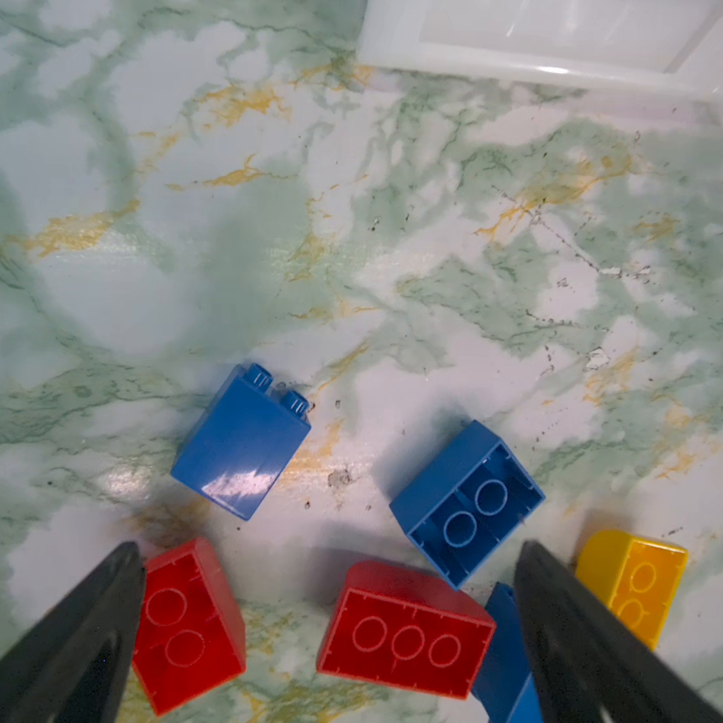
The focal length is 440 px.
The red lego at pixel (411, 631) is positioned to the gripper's right.
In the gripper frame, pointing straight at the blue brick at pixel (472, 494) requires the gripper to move down.
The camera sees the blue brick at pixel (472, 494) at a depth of 16.5 centimeters.
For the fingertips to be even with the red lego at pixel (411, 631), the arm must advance 3.6 centimeters.
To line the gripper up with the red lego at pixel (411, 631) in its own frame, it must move 8.7 centimeters down.
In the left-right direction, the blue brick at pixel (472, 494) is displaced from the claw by 5.6 centimeters right.
